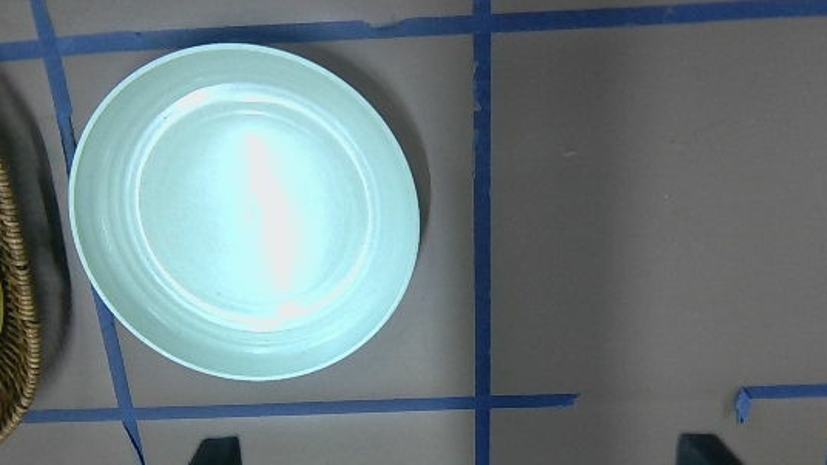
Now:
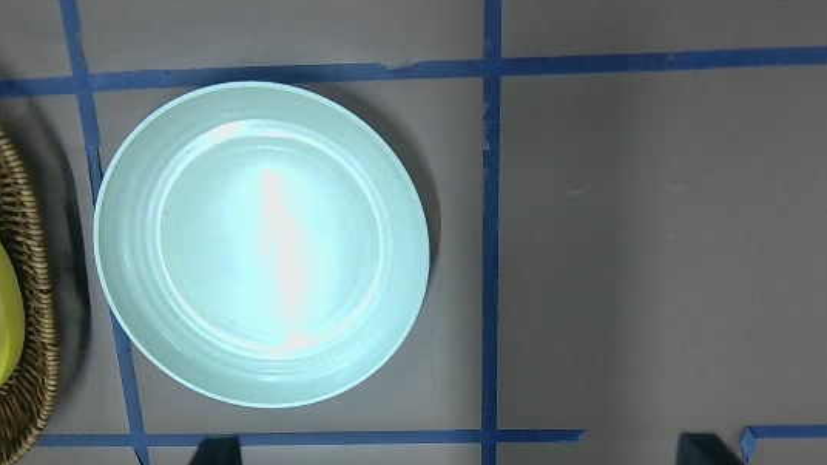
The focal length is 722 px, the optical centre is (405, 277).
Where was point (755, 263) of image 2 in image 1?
[752, 223]
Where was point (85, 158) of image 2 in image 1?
[57, 127]
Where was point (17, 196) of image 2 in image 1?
out of view
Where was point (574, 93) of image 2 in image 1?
[567, 50]
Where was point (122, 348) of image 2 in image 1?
[105, 322]
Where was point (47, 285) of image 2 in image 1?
[23, 261]
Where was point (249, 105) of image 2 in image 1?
[227, 68]
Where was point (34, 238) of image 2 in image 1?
[7, 213]
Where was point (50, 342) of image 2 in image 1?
[30, 319]
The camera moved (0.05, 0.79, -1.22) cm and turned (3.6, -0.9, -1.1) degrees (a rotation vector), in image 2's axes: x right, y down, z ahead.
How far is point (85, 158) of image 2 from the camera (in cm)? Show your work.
Same point in image 1: (57, 127)
Lens distortion: small
Corrected for the turn = (57, 127) rotated by (-3.6, 0.9, 1.1) degrees = (77, 168)
Shift in y = 168 − 158 = 10 px
Pixels from centre = 168 − 277 = -109 px
Depth = (focal length × move down − pixels from centre × move ahead) / shift = (722 × 0.79 − (-109) × (-1.22)) / 10 = (570.38 − 132.98) / 10 = 437.4 / 10 = 43.7 cm
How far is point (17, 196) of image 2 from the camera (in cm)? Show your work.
Same point in image 1: out of view, so can't triangulate
Depth by eye ≈ 41.3 cm
